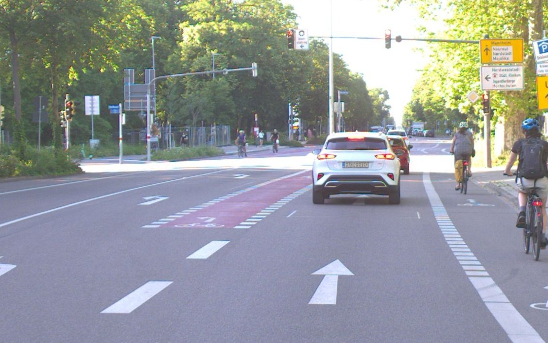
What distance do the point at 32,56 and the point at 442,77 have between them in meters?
19.7

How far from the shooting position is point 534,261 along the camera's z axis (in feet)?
65.3

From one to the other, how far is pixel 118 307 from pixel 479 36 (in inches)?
2277

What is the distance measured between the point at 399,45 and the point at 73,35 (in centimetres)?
1527

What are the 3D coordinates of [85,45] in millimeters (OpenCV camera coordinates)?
(-6972, -4606, 60987)

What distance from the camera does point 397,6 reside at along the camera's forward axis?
7178 centimetres

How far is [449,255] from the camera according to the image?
2095 centimetres

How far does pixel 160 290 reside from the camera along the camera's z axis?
1613 centimetres

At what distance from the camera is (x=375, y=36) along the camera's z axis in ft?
230

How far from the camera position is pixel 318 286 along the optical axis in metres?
16.8

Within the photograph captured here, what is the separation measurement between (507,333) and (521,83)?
5678 cm

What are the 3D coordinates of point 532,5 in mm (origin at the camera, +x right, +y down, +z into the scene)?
(11085, -7065, 70157)

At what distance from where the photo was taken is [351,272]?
1820 cm

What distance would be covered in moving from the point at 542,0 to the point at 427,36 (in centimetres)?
526

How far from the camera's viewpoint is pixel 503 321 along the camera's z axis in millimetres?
13821

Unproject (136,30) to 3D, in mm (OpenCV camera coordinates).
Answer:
(-5590, -5693, 67294)

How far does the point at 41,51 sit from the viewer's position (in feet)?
210
